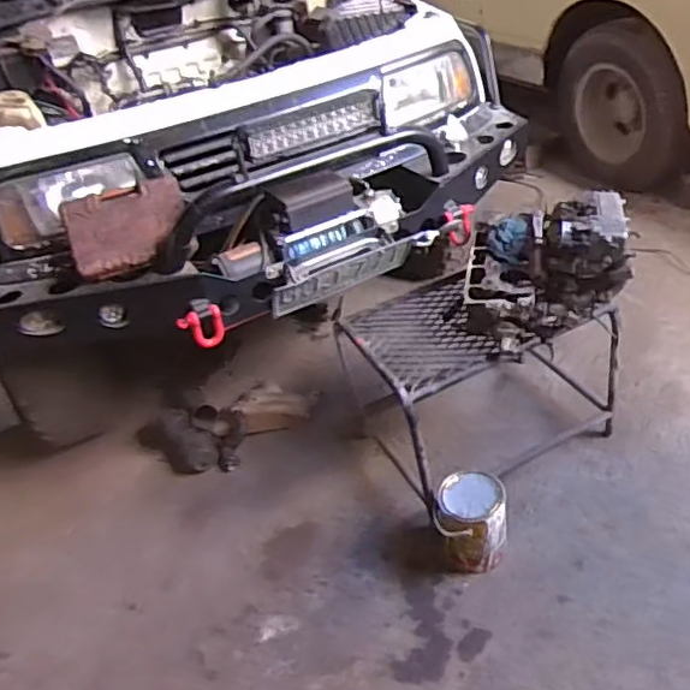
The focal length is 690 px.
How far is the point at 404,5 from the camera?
7.086ft

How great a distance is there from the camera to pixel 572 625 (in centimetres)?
154.7

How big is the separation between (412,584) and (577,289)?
0.849 m

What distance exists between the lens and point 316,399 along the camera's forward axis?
7.594 feet

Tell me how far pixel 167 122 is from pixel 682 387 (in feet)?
5.671

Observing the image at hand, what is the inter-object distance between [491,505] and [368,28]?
4.818 feet

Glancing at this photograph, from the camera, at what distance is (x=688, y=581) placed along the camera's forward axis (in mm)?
1569

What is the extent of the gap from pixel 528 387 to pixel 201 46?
5.682 feet

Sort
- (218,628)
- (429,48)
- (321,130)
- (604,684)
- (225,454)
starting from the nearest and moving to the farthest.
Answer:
(604,684), (321,130), (218,628), (429,48), (225,454)

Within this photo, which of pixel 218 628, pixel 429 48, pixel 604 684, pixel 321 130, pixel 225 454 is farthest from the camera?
pixel 225 454

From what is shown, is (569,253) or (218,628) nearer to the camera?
(569,253)

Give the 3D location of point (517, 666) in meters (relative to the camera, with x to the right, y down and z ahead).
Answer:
(0.388, 0.722, 1.524)

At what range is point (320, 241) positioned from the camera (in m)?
1.811

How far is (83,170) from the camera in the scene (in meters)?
1.844

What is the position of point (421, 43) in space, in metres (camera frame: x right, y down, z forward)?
(0.228, -0.892, 2.040)

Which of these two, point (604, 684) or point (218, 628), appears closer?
point (604, 684)

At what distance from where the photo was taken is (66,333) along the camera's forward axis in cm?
185.2

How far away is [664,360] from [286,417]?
127.1 centimetres

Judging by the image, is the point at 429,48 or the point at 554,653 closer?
the point at 554,653

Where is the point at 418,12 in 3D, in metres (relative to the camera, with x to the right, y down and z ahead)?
(0.235, -1.047, 2.172)

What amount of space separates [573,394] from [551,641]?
850 mm

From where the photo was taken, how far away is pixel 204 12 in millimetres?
2459

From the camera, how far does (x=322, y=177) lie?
5.658ft
